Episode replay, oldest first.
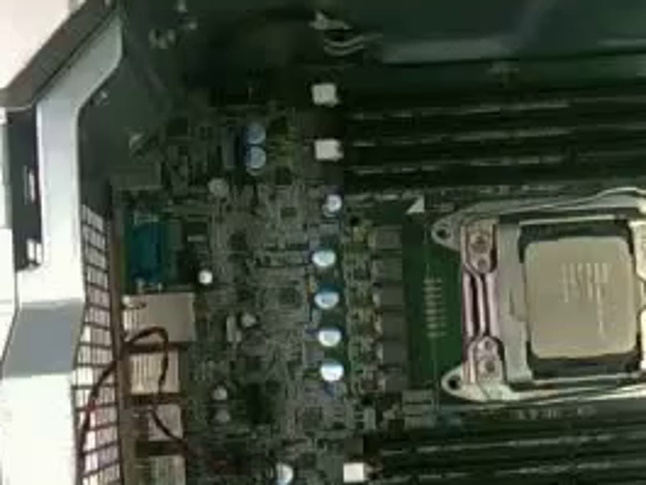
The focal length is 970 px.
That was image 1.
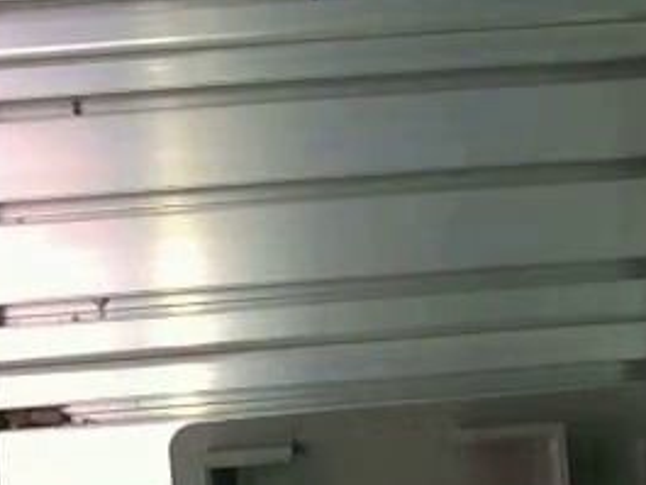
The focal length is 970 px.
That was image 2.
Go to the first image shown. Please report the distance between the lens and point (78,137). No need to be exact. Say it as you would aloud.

nine inches

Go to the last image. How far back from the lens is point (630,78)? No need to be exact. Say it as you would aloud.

fifteen inches

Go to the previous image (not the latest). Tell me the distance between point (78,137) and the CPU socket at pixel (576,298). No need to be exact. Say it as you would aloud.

eight inches

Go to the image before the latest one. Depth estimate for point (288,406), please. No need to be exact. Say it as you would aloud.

fourteen inches

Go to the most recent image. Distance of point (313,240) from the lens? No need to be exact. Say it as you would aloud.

fifteen inches

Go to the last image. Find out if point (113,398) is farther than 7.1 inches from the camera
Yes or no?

yes

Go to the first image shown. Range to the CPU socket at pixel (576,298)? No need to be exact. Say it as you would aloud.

fourteen inches

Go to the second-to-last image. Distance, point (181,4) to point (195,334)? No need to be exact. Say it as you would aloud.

five inches

